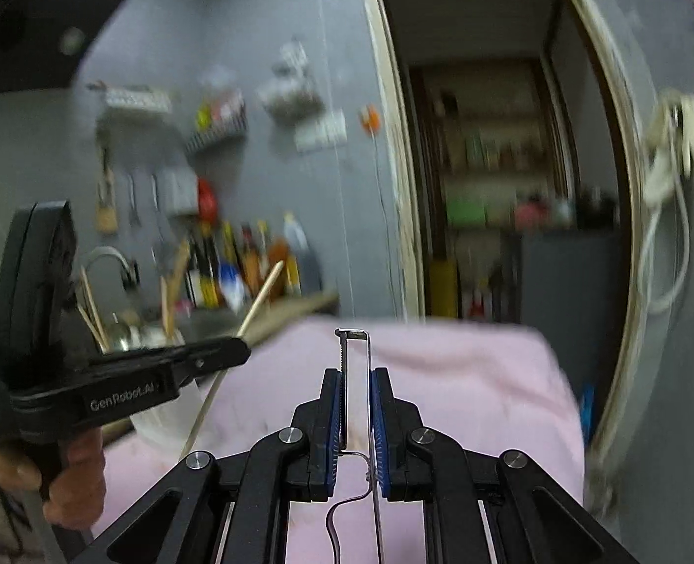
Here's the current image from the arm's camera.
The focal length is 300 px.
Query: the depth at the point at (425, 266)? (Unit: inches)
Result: Roughly 37.1 in
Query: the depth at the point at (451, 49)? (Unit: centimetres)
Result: Roughly 161.6 cm
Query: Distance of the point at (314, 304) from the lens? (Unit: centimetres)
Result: Roughly 83.3 cm
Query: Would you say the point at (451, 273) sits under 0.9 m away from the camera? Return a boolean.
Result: False
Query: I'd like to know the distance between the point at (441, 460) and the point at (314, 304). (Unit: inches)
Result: Roughly 30.6 in
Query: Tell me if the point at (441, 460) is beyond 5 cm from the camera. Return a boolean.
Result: True
